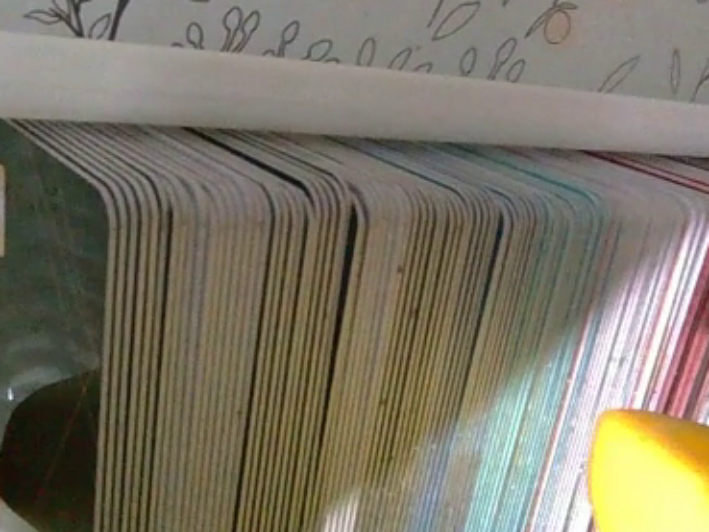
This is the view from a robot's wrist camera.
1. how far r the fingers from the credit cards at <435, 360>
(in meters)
0.023 meters
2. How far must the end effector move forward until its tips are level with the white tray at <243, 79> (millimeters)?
7 millimeters
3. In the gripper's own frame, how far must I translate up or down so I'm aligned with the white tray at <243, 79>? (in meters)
up by 0.046 meters
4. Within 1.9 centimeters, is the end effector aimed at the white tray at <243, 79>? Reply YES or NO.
NO
